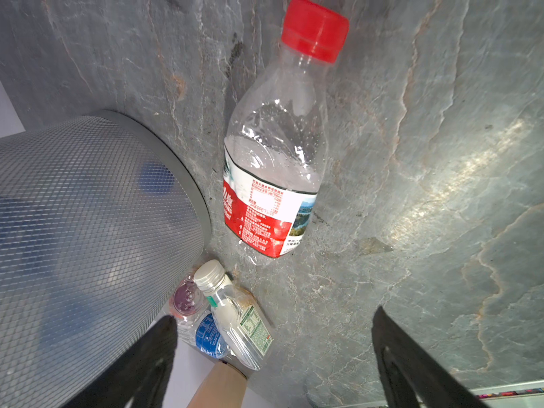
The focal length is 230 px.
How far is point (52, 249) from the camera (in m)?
0.15
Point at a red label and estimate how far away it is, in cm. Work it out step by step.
Location: (261, 230)
Endpoints: (224, 204), (284, 242)
Size in pixels = √((284 − 224)² + (242 − 204)²) = 71 px
True size ≈ 5.6 cm
Depth = focal length × true size / size in pixels = 230 × 5.6 / 71 = 18.1 cm
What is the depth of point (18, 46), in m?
0.26
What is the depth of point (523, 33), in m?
0.10
